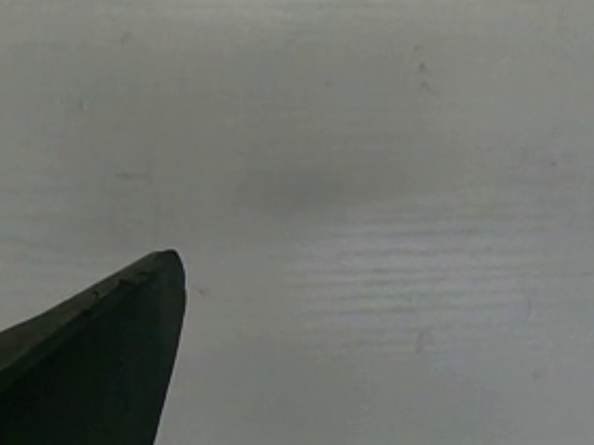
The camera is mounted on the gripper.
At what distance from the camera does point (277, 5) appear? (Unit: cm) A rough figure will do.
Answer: 22 centimetres.
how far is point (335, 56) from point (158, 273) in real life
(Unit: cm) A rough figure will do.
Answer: 10 centimetres.
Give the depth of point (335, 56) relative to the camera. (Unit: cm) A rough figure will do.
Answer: 22 centimetres.
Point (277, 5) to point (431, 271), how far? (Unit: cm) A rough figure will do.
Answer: 8 centimetres.
